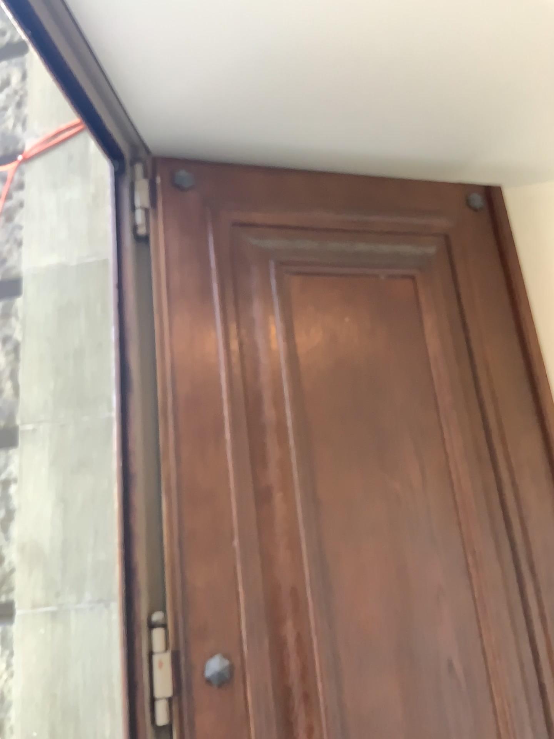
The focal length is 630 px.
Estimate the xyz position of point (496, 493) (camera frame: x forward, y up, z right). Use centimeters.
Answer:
(172, -36, 61)

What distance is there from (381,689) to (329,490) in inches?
18.7

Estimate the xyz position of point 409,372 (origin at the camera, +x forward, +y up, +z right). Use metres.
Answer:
(1.78, -0.03, 0.38)

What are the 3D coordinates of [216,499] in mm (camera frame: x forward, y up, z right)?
(1511, -332, -143)

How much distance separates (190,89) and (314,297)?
2.11ft

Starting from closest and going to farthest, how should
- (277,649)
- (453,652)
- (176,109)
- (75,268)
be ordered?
(277,649)
(453,652)
(176,109)
(75,268)

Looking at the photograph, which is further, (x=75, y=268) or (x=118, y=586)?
(x=75, y=268)

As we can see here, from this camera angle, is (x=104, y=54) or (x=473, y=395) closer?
(x=104, y=54)

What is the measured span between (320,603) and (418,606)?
0.27 meters

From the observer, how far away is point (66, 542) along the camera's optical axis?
5.60 ft

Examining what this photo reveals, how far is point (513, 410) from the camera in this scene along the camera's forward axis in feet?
6.01

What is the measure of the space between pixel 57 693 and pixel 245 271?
47.5 inches

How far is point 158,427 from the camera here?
5.22 feet

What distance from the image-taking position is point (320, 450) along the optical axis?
5.34ft

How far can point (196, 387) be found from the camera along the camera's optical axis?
63.0 inches

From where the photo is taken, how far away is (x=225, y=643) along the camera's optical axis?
4.64ft

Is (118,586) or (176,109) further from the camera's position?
(176,109)

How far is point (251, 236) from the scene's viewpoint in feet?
5.89

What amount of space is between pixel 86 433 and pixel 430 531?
0.99 meters

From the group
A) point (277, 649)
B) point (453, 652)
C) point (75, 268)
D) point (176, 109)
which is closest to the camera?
point (277, 649)

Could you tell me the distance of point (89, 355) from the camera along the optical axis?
1862 mm

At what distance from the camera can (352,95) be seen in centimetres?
174

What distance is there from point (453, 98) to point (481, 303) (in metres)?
0.60
